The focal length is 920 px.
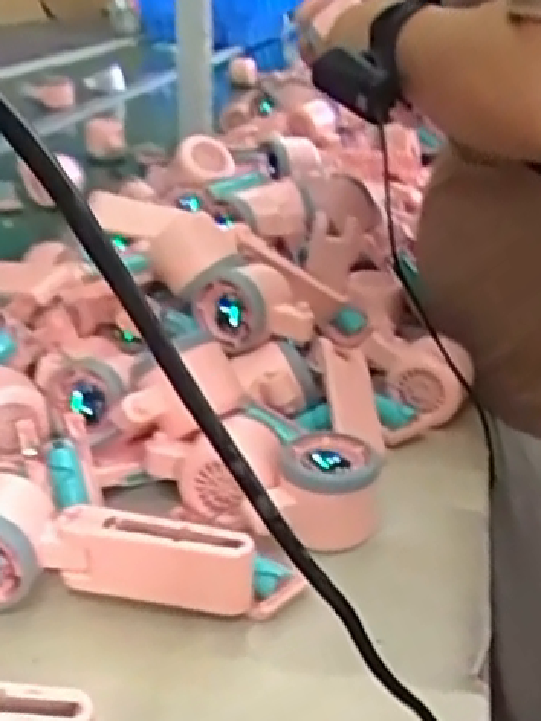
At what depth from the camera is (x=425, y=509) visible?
1.884 ft

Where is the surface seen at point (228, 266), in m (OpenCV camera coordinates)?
(-0.029, -0.066, 0.672)

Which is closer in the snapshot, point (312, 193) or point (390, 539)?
point (390, 539)

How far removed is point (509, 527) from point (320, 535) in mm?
211

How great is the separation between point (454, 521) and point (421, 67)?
29.1 cm

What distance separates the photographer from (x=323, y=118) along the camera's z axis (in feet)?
4.287

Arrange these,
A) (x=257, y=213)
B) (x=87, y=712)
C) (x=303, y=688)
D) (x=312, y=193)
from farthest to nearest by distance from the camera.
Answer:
1. (x=312, y=193)
2. (x=257, y=213)
3. (x=303, y=688)
4. (x=87, y=712)

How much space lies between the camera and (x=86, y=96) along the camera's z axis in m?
1.916

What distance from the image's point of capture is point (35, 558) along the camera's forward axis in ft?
1.540

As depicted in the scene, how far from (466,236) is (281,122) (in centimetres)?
61.6

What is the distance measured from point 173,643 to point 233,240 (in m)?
0.359

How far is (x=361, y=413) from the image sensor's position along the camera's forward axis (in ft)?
2.112

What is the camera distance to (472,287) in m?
0.703

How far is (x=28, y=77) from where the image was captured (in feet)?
7.450

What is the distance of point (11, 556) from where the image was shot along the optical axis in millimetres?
464

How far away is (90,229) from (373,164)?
101.0 centimetres

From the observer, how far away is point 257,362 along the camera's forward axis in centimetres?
65.9

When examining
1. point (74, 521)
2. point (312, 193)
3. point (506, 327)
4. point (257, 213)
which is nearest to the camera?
point (74, 521)

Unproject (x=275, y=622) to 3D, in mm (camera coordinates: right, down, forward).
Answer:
(3, 134, 462)

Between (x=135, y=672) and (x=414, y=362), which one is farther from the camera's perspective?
(x=414, y=362)

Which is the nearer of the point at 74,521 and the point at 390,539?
the point at 74,521

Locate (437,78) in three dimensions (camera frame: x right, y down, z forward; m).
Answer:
(0.104, -0.173, 0.582)

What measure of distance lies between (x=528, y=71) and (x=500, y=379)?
0.248 metres
